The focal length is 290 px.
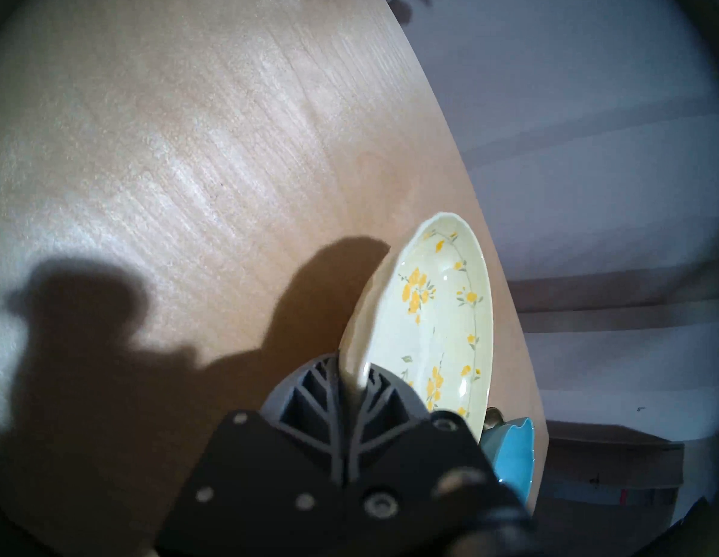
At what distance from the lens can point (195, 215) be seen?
121mm

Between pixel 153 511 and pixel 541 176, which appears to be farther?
pixel 541 176

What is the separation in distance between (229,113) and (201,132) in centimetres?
2.0

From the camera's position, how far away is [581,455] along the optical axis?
9.787ft

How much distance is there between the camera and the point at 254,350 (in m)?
0.14

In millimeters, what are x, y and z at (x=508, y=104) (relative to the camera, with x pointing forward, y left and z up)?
(1211, -675, 785)

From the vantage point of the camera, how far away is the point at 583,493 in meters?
2.68

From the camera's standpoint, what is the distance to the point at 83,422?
0.08 meters

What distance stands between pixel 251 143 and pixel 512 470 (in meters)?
0.48

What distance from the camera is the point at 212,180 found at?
0.420ft

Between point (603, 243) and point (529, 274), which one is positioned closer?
point (603, 243)

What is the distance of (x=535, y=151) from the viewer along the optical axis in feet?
3.77

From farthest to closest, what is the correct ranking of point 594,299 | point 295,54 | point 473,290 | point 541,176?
point 594,299, point 541,176, point 473,290, point 295,54

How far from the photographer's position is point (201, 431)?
11.5 cm

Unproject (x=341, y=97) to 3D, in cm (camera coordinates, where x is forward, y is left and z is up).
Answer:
(20.0, 1.2, 13.0)

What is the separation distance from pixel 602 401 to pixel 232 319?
10.864ft

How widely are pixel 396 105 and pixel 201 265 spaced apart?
0.23m

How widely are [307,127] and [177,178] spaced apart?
89mm

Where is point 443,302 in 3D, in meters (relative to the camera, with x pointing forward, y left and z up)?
(0.222, -0.064, -0.018)

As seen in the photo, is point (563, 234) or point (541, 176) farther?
point (563, 234)

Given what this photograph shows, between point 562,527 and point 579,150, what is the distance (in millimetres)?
3909

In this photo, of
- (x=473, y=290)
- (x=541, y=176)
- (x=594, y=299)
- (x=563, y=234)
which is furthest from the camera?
(x=594, y=299)

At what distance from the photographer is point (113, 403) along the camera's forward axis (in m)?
0.09
